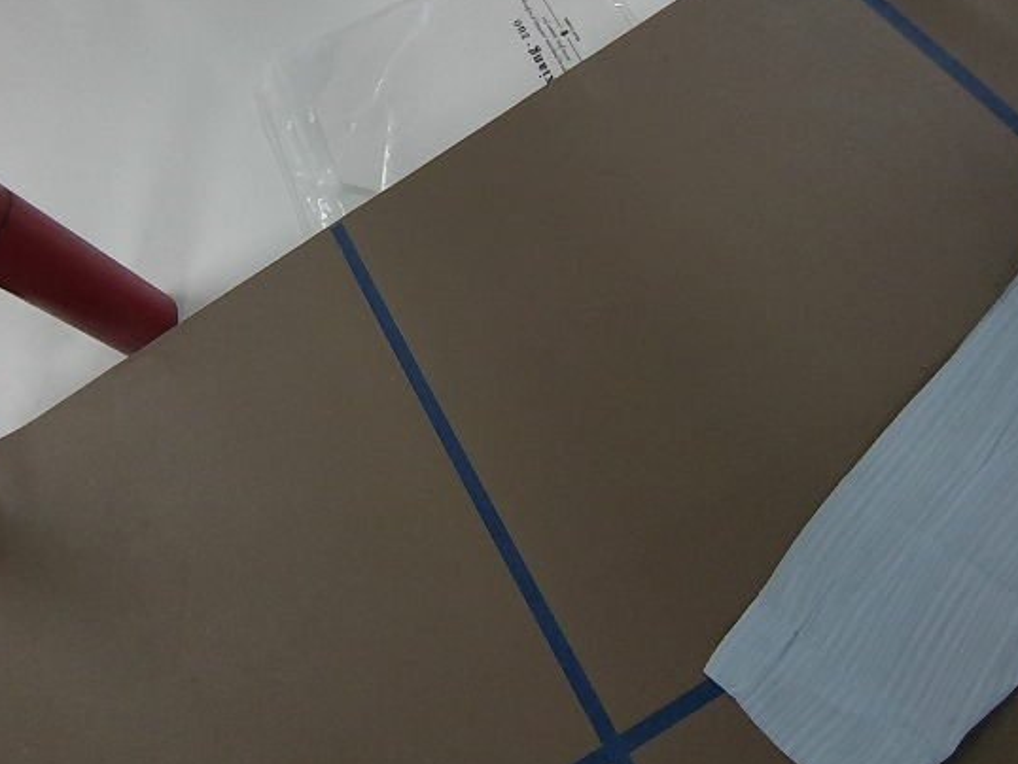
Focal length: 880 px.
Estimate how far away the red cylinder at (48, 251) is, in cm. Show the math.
Actual size ≈ 6.0 cm
Opposite edges: (20, 296), (64, 228)
Size in pixels = √((64 - 20)² + (296 - 228)²) = 81 px
Distance = focal length · actual size / size in pixels = 880 · 6.0 / 81 = 65.2 cm
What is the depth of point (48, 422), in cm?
65.0
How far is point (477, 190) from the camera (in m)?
0.63
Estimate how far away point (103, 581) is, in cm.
58.6
